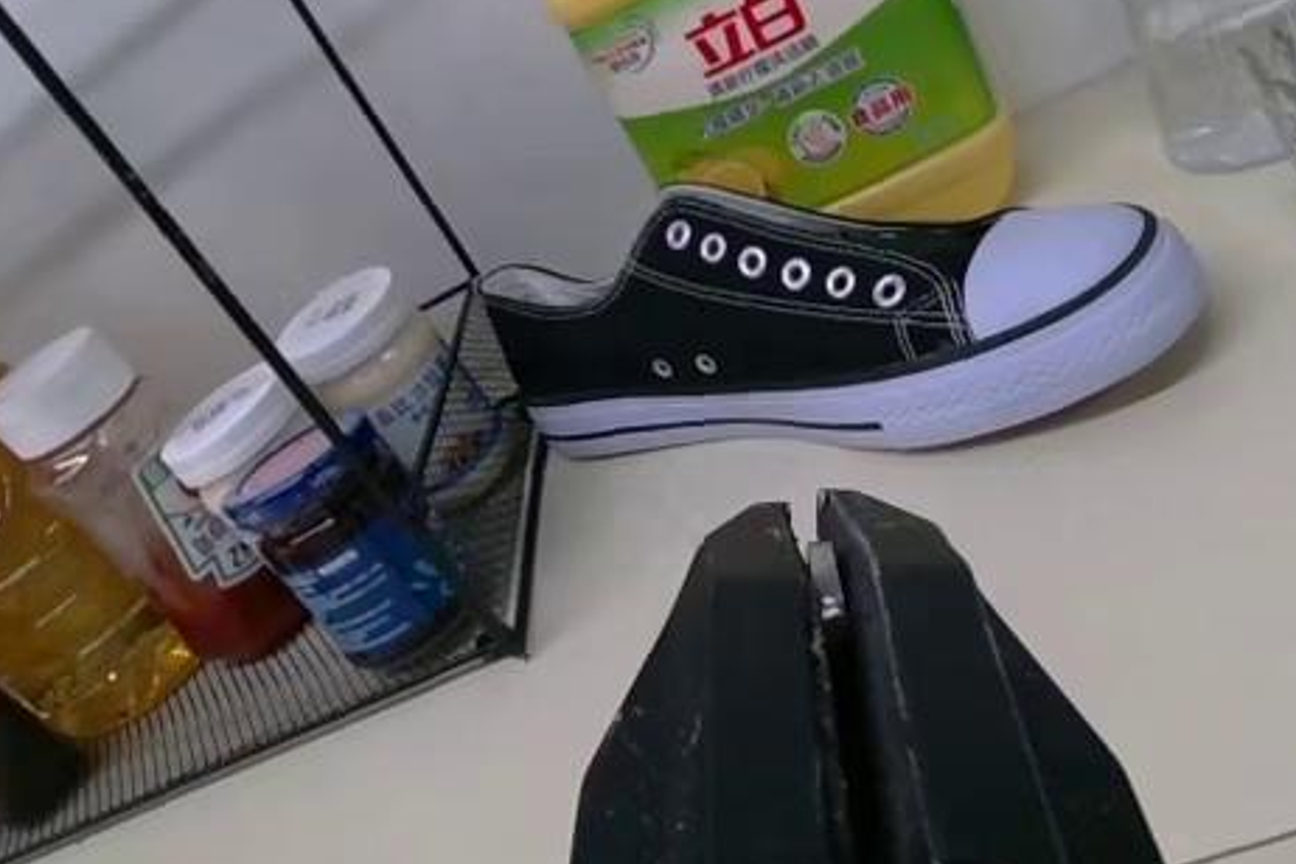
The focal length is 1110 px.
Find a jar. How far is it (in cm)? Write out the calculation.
Position in the image: (82, 422)
Edges: (31, 360), (264, 654)
Span in pixels = √((264 − 31)² + (654 − 360)²) = 375 px
True span ≈ 14.9 cm
Depth = focal length × true span ÷ span in pixels = 1110 × 14.9 ÷ 375 = 44.1 cm
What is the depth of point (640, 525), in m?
0.41
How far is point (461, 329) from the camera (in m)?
0.46
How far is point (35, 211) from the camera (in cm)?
55.9
